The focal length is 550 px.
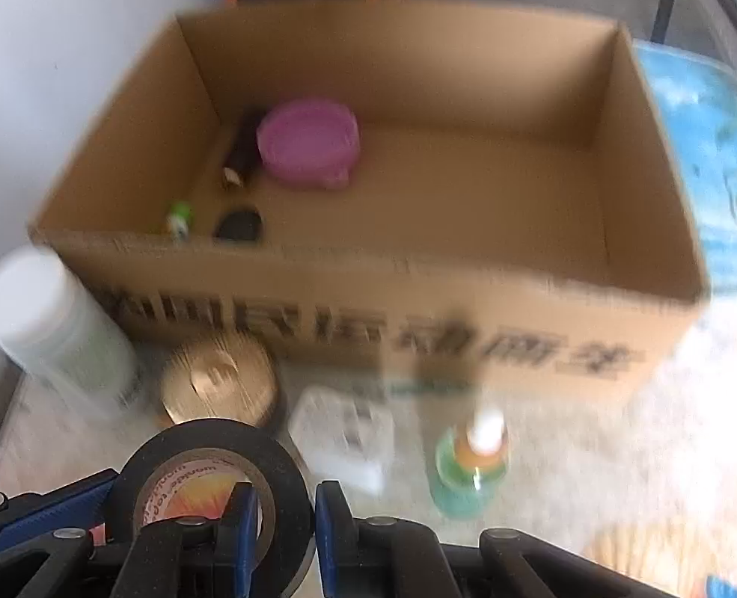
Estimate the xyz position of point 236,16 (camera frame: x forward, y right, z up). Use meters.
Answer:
(0.332, -0.081, 0.191)

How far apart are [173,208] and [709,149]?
16.32 inches

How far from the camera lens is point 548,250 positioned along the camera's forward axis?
330 millimetres

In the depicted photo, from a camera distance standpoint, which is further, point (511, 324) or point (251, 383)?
point (251, 383)

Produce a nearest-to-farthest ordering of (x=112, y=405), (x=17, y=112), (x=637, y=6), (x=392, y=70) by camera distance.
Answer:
1. (x=112, y=405)
2. (x=392, y=70)
3. (x=17, y=112)
4. (x=637, y=6)

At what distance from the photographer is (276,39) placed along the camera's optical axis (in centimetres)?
34.7

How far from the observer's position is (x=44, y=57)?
0.810 metres

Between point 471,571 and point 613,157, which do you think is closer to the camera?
point 471,571

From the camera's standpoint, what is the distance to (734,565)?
0.221 m

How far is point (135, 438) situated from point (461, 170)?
266mm

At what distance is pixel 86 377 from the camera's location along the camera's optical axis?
0.243 meters

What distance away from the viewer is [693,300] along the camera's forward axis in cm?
19.2

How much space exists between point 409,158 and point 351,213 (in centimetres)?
6.4

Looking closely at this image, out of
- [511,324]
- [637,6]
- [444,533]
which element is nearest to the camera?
[511,324]

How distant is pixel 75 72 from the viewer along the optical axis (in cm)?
89.8

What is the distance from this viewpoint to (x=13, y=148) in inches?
31.01

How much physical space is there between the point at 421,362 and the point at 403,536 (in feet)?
0.584

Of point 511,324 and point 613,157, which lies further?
point 613,157

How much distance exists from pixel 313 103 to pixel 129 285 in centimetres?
20.5

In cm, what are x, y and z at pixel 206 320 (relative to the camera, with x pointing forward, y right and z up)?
(26.4, -7.9, -1.0)

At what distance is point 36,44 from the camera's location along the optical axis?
783 mm

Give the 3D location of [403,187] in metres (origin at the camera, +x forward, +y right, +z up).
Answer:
(0.363, 0.024, 0.073)

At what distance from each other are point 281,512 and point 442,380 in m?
0.165
